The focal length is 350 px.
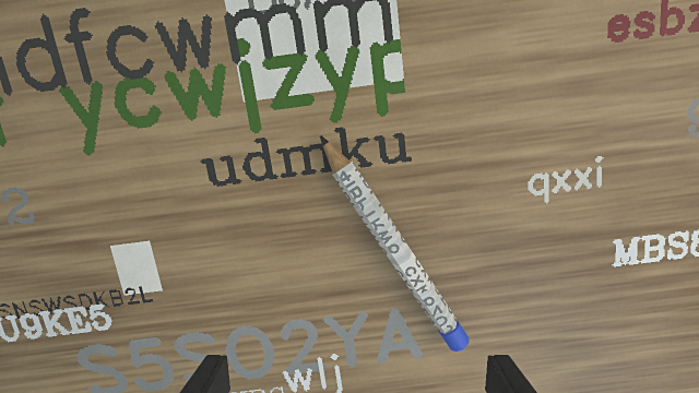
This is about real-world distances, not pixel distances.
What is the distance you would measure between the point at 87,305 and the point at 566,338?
0.237m

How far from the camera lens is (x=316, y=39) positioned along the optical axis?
145mm

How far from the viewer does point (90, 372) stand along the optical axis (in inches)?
6.94

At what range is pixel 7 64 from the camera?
14.6cm

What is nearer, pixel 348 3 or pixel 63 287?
pixel 348 3

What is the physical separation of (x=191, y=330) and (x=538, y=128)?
0.622 ft

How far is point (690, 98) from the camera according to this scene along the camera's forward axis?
0.152 metres

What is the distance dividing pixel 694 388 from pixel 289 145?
0.793 feet

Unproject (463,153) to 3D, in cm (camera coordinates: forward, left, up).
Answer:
(15.5, -5.1, 1.9)

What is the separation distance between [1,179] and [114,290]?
0.228ft

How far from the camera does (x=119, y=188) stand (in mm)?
157

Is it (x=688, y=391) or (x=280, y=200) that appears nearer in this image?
(x=280, y=200)

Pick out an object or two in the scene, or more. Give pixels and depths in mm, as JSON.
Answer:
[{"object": "pencil", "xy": [395, 247], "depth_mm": 154}]

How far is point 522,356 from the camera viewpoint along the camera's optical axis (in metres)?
0.177

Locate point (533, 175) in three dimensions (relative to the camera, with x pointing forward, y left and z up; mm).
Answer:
(158, -84, 10)

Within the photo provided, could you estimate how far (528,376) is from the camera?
0.587 feet

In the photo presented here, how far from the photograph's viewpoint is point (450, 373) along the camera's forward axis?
0.585ft
